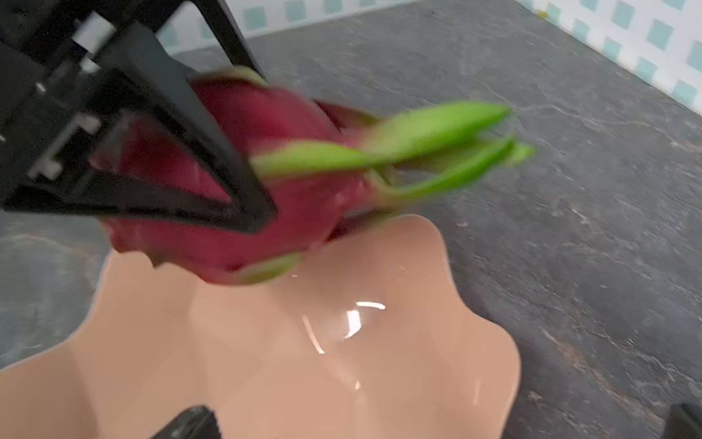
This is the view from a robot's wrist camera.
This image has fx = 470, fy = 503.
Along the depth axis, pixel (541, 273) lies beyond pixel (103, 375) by 5.8 cm.
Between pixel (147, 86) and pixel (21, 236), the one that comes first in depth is pixel (147, 86).
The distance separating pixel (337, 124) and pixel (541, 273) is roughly 22.3 cm.
